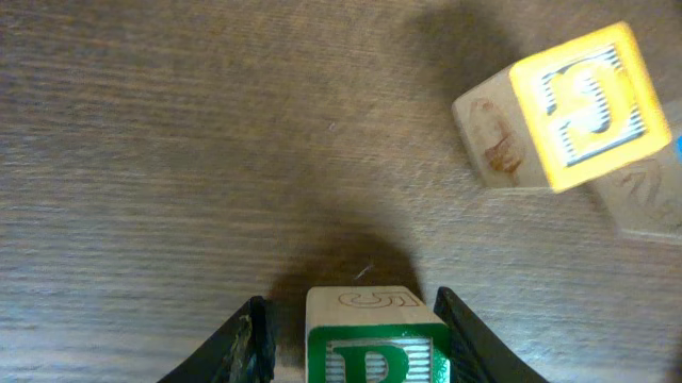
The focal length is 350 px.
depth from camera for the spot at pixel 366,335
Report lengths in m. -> 0.072 m, roughly.
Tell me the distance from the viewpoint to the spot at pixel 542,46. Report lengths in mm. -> The spot at pixel 542,46 sits about 109 mm away.
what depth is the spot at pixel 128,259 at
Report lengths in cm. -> Depth: 9.7 cm.
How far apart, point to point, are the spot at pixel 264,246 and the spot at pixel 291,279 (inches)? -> 0.5 in
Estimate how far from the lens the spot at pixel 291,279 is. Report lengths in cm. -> 10.1 cm or so.
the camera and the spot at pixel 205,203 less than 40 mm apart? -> Nope.
